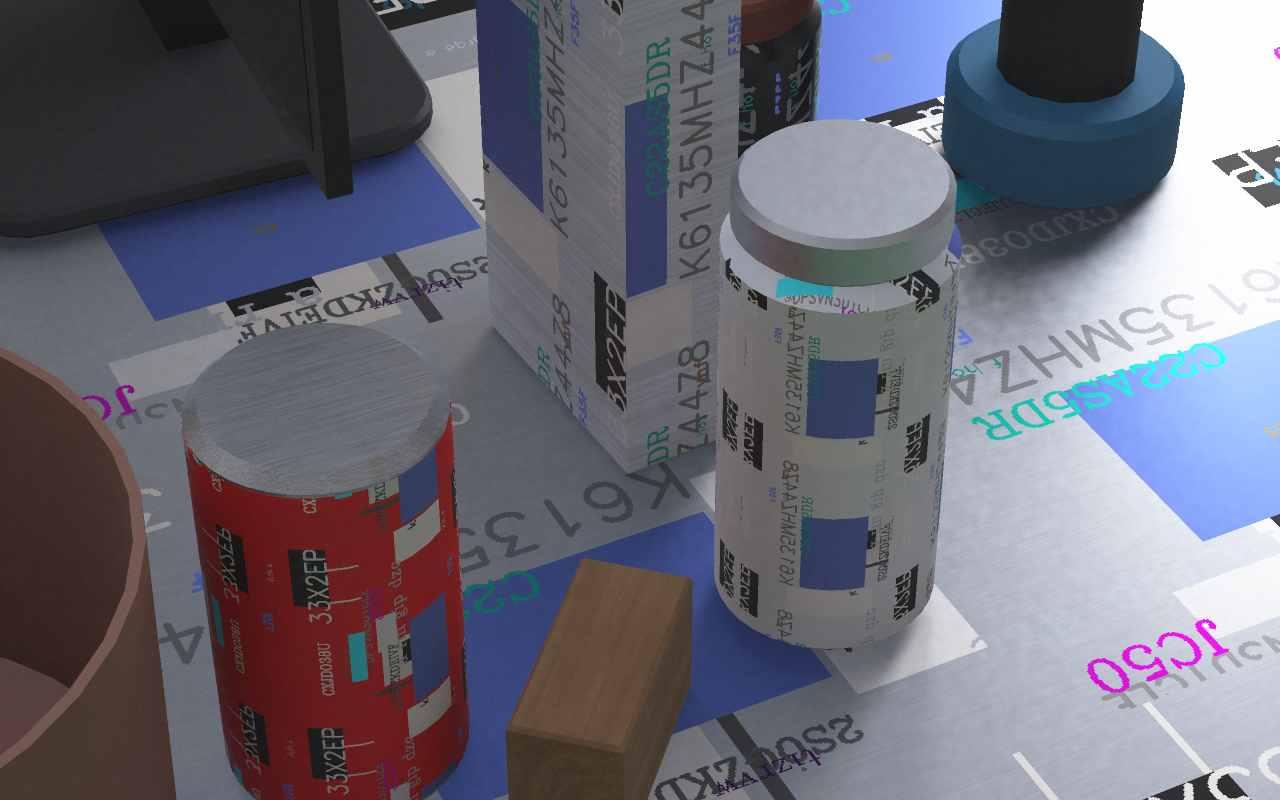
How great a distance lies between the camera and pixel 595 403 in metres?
0.86

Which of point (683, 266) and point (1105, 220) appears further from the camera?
point (1105, 220)

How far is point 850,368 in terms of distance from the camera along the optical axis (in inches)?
28.63

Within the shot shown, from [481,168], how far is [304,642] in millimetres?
319

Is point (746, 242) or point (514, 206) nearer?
point (746, 242)

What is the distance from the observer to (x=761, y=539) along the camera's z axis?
773mm

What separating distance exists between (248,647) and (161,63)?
1.209ft

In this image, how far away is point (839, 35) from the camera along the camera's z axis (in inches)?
41.44

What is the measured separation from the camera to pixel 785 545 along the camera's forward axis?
770 millimetres

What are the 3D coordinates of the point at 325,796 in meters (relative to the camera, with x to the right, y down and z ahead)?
(-0.082, 0.103, 0.736)

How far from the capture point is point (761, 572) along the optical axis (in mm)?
781

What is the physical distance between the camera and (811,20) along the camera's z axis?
0.91 meters

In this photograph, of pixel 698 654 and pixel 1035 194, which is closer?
pixel 698 654

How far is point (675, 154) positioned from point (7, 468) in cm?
20.3

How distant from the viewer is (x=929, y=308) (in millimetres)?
726

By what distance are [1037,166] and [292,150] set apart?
0.26m

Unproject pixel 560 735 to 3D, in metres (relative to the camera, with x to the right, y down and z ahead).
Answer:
(-0.020, 0.085, 0.715)
